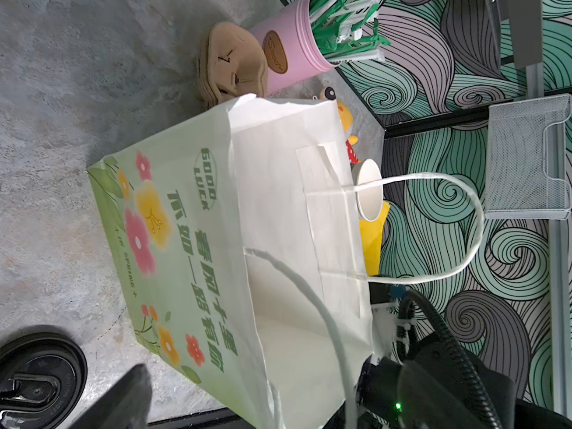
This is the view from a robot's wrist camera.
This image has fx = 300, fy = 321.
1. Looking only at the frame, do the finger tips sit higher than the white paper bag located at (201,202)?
No.
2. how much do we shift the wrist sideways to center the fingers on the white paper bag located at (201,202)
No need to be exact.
4 cm left, approximately.
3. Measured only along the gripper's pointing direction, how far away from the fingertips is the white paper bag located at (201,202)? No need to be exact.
The white paper bag located at (201,202) is 10 cm ahead.
